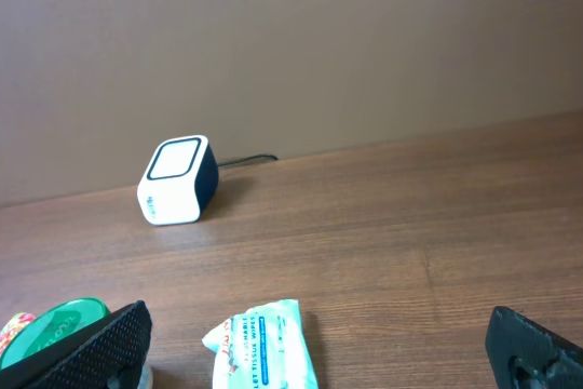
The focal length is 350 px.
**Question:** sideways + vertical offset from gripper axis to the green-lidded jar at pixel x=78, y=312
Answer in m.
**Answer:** left 0.170 m; down 0.107 m

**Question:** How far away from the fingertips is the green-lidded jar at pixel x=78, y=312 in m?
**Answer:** 0.230 m

